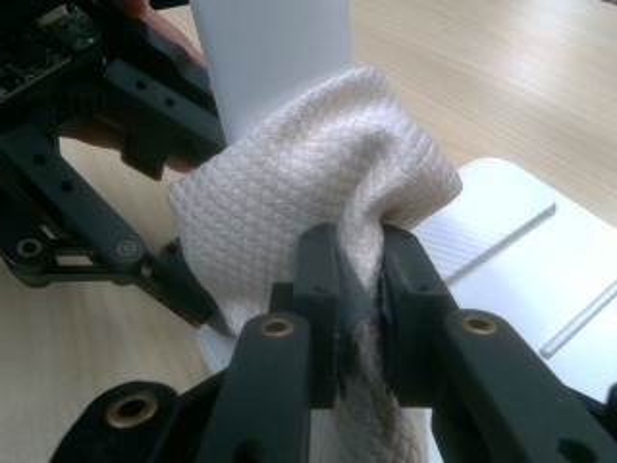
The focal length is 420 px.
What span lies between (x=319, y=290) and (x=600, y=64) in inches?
14.48

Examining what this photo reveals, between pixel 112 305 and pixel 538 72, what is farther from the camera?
pixel 538 72

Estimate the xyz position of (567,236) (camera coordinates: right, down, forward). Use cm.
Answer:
(10.8, 0.2, 17.2)

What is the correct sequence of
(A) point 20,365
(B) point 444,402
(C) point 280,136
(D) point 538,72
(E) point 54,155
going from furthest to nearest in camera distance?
(D) point 538,72, (A) point 20,365, (E) point 54,155, (C) point 280,136, (B) point 444,402

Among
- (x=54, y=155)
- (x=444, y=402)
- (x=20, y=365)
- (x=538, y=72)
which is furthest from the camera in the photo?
(x=538, y=72)

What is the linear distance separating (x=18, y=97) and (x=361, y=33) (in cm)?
31.2

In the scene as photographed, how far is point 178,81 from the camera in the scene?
0.139 m

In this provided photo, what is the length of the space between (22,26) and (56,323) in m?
0.109

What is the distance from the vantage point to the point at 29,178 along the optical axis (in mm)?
108

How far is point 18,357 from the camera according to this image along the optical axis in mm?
156

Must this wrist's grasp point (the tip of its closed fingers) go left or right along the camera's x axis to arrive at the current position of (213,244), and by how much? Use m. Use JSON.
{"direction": "left", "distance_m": 0.033}

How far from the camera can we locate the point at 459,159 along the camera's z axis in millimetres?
237

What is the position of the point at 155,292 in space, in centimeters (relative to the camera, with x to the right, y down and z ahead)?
(-4.6, 1.8, 12.5)

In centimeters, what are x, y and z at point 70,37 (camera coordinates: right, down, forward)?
(-6.7, -5.5, 11.9)

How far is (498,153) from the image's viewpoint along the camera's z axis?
241 mm

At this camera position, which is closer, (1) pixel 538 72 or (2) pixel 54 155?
(2) pixel 54 155

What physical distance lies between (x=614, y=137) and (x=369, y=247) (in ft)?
0.819

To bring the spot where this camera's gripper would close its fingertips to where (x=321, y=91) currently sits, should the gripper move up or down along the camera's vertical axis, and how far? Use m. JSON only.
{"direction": "up", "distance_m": 0.040}

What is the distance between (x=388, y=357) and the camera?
77mm

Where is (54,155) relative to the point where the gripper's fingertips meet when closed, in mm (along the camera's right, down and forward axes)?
(-79, -29, 1)

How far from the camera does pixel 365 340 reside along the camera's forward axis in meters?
0.079

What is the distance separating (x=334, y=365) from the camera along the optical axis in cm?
7.4

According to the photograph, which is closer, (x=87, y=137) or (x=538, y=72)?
(x=87, y=137)

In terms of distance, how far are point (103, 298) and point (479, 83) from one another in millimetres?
278

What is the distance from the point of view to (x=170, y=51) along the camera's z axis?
13.5 centimetres

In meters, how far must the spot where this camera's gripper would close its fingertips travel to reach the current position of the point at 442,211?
0.081

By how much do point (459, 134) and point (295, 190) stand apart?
0.639ft
